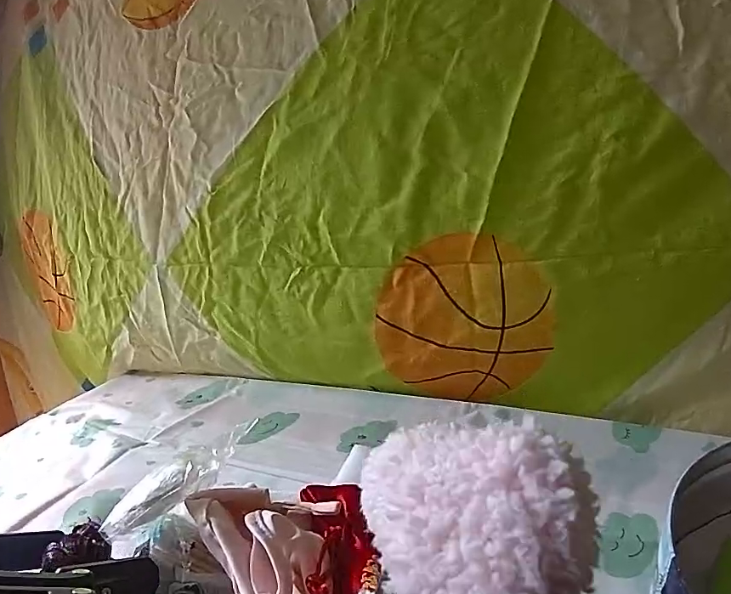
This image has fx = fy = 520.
Input: How far from the camera would you say the surface at 200,394 is (centimetres)?
Output: 51.7
Input: Which is the more faraway one, the surface at 473,156 or the surface at 274,305?
Output: surface at 274,305
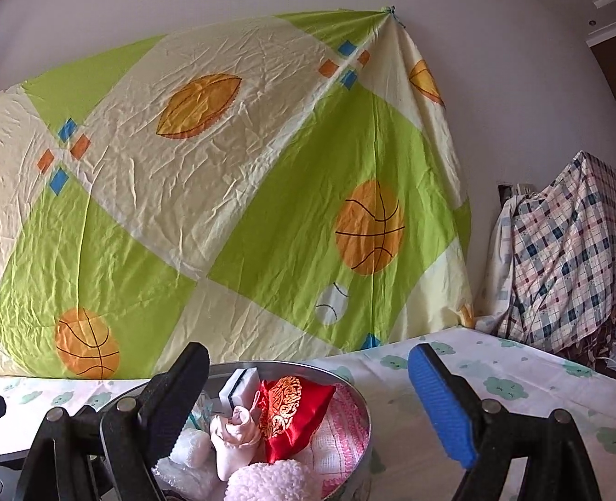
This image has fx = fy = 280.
Input: How far from the camera would you say the surface at 95,117 is (centimetres)?
Output: 35.7
Input: Which is the more faraway one, the surface at 255,169 or the surface at 195,428?
Output: surface at 255,169
